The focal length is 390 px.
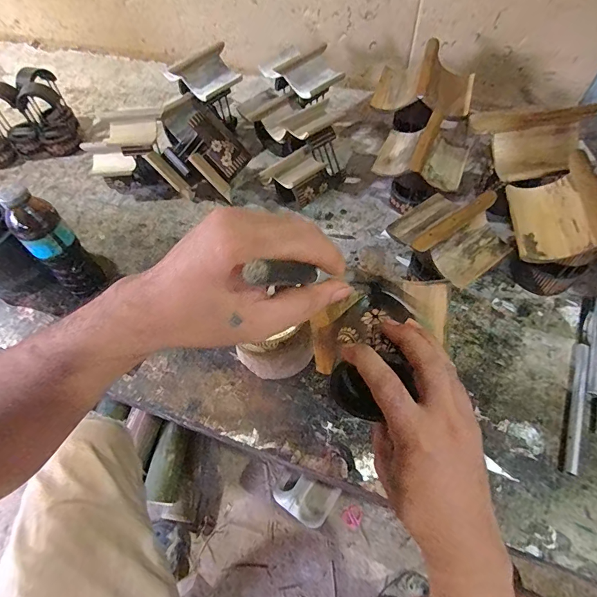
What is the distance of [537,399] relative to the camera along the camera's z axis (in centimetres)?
46.0

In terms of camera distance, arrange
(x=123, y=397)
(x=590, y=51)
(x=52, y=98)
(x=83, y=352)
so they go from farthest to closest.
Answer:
(x=52, y=98) → (x=590, y=51) → (x=123, y=397) → (x=83, y=352)

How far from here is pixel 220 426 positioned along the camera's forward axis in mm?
465

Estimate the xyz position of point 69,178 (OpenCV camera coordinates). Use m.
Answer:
(-0.430, -0.226, 0.727)

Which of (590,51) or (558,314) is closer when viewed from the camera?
(558,314)

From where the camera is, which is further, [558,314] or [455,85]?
[455,85]

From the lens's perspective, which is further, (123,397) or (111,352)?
(123,397)

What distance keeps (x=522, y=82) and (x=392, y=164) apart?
361mm

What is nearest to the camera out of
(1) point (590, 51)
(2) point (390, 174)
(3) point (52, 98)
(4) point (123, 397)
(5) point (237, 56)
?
(4) point (123, 397)

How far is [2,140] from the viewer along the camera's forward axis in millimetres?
743

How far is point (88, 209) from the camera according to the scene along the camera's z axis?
26.63 inches

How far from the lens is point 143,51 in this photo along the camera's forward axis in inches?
36.21

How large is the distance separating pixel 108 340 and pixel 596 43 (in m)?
0.84

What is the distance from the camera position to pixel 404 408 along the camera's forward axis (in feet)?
0.83

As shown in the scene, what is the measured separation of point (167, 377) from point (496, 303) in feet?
1.49

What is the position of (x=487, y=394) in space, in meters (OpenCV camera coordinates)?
(0.228, 0.116, 0.467)

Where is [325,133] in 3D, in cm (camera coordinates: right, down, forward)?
(4.2, -25.9, 60.6)

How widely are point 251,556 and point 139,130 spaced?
0.87 metres

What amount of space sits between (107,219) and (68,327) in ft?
1.61

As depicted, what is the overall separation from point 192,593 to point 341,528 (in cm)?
34.1

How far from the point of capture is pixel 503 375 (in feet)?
1.57

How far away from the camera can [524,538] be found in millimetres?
386

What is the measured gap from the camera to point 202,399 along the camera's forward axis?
48.3cm
